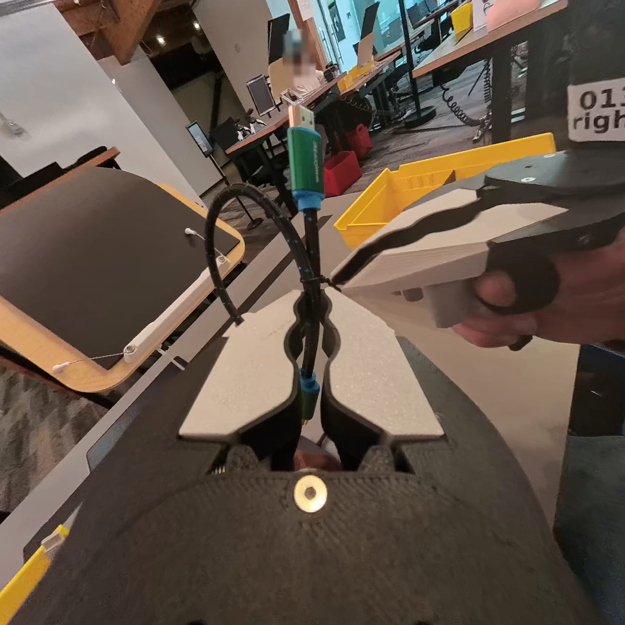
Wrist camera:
Of the two, pixel (318, 440) and pixel (156, 164), the one nearest the camera is pixel (318, 440).
Of the two, pixel (610, 289) and pixel (586, 389), the one nearest the camera is pixel (610, 289).
Of the two, pixel (482, 13) and pixel (545, 382), the one nearest the camera is pixel (545, 382).
